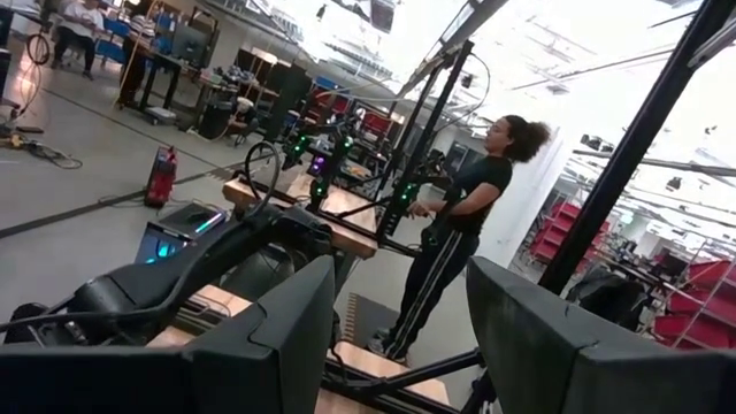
(1) What's the spatial distance between the person at (460, 231) and point (508, 273) (feet)? Roughly is fine.
Solution: 7
(2) Does the person at (460, 231) lie farther from the camera than point (59, 105)?
Solution: No.
(3) What depth does the camera see point (397, 351) at (feet)? Roughly is fine.
Solution: 8
(4) Point (108, 297) or point (604, 139), which one's closer?
Solution: point (108, 297)
(5) the depth at point (232, 163) (feet)? Roughly is fine.
Solution: 17
(6) How much distance separates the camera from point (92, 29) (feet)? Roughly is fine.
Solution: 16
(7) Any idea how far point (92, 29) is from point (59, 105) (feet)? Roughly is fine.
Solution: 4
(8) What's the 3D distance point (108, 297) to point (604, 139) (feet)? Roughly is fine.
Solution: 20
